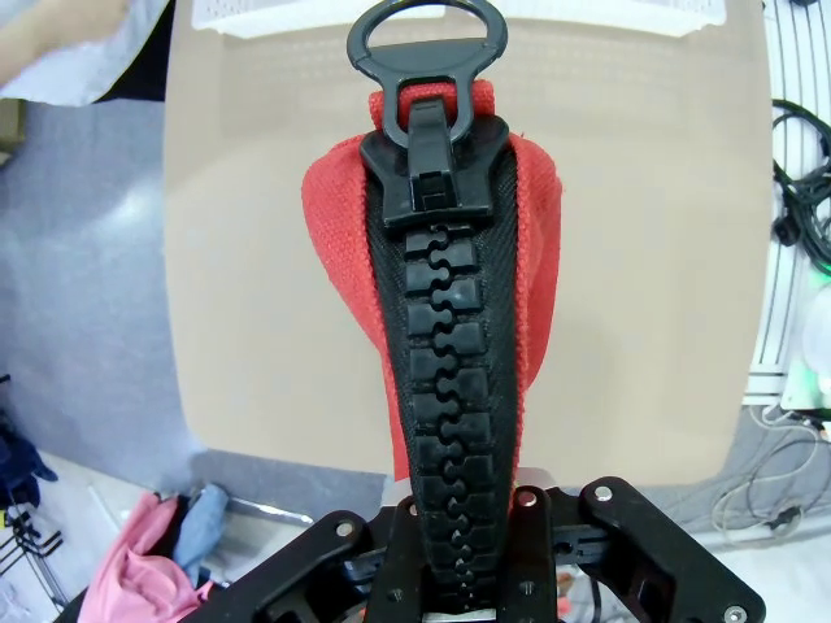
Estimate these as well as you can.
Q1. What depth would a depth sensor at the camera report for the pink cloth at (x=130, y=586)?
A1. Roughly 110.1 centimetres.

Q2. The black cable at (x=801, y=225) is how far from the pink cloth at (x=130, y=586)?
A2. Roughly 179.0 centimetres.

